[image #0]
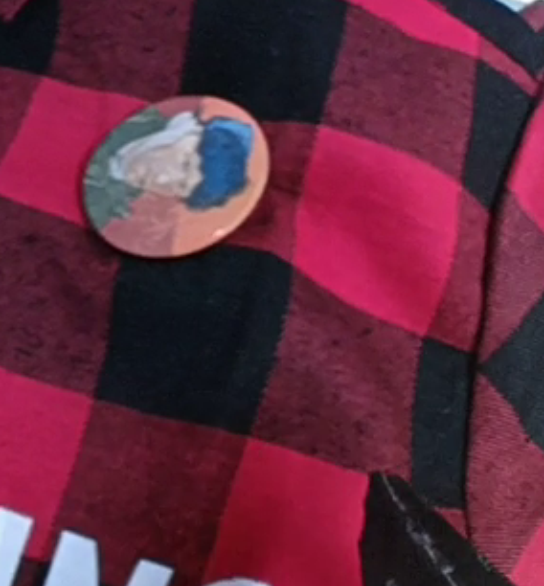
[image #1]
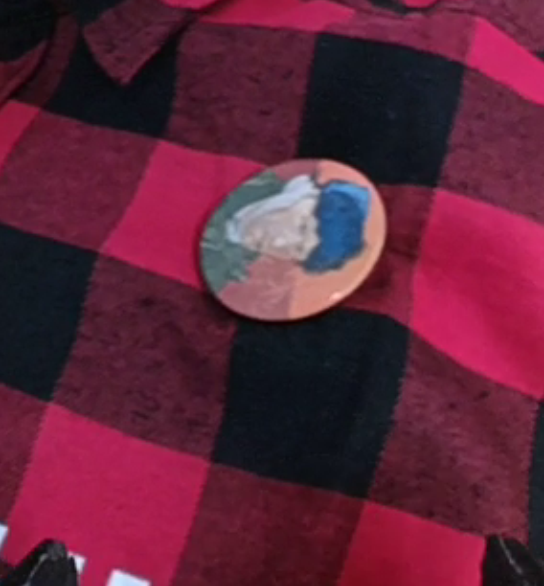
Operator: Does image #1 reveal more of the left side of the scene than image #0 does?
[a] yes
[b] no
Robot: a
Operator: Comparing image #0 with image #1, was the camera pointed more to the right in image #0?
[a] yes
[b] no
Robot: a
